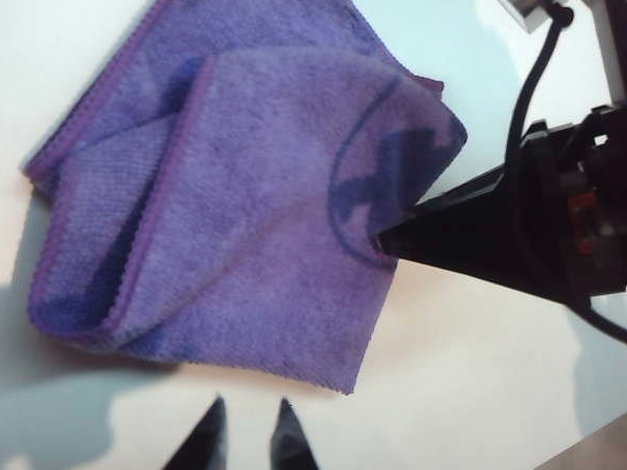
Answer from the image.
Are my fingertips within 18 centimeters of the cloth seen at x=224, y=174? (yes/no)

yes

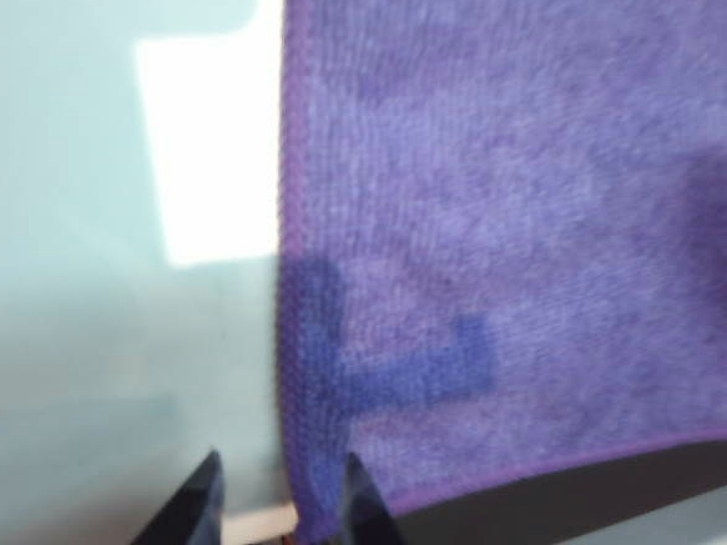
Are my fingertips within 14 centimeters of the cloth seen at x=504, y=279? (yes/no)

yes

